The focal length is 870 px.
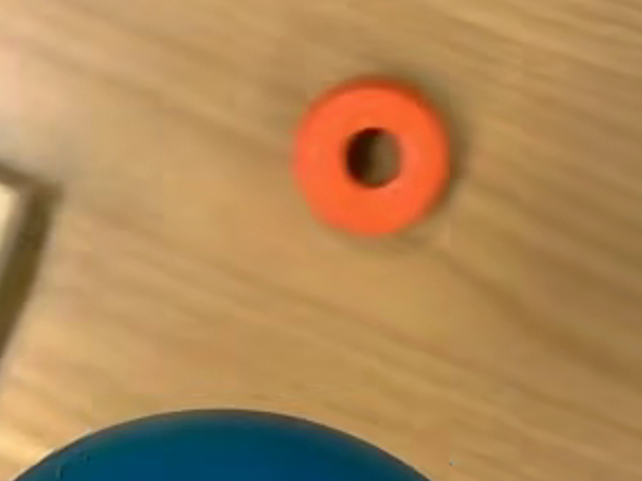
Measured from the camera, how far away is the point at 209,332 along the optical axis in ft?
0.87

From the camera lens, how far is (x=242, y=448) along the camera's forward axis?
0.08 meters

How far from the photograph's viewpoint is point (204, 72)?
256mm

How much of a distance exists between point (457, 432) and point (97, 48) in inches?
6.31

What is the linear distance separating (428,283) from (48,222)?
117mm

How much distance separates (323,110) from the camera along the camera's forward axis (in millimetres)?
239

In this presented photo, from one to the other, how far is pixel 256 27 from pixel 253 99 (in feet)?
0.07

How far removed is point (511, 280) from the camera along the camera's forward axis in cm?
26.8

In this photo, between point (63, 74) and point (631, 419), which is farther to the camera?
point (631, 419)

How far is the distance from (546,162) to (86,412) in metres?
0.16

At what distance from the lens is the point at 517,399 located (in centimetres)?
27.3

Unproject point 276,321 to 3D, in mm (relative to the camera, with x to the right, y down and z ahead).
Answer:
(-14, 25, 267)

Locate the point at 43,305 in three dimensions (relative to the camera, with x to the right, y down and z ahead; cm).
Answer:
(-8.6, 2.0, 26.3)

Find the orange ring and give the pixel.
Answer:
(329,162)

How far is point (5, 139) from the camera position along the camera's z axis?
0.840 feet

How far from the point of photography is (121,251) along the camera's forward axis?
26.2cm
